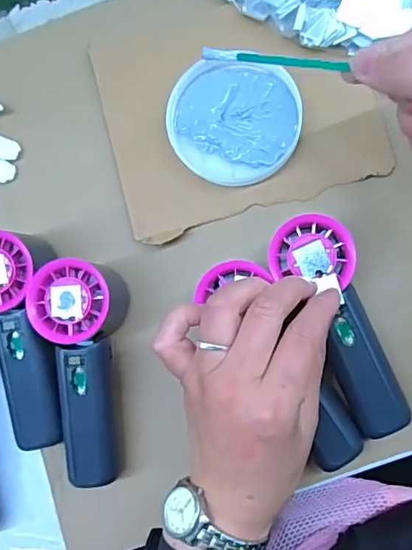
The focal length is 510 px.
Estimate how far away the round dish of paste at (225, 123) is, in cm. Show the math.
Edge pixels: (164, 122), (302, 122)
Real size ≈ 10.5 cm
Size in pixels = 302 − 164 = 138 px
Distance from the camera = focal length × real size ÷ size in pixels = 510 × 10.5 ÷ 138 = 38.8 cm
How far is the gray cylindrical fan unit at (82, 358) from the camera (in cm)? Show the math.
Edge pixels: (77, 258), (77, 488)
Real size ≈ 16.4 cm
Size in pixels = 488 − 258 = 230 px
Distance from the camera = focal length × real size ÷ size in pixels = 510 × 16.4 ÷ 230 = 36.4 cm
